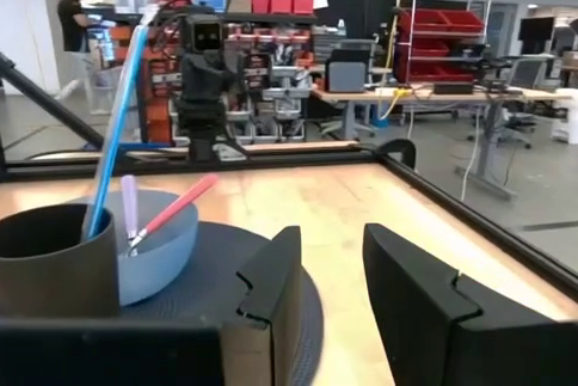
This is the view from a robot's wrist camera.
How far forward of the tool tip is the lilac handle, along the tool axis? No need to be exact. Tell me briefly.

33 cm from the fingertips.

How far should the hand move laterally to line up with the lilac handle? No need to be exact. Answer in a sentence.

My estimate is 21 cm left.

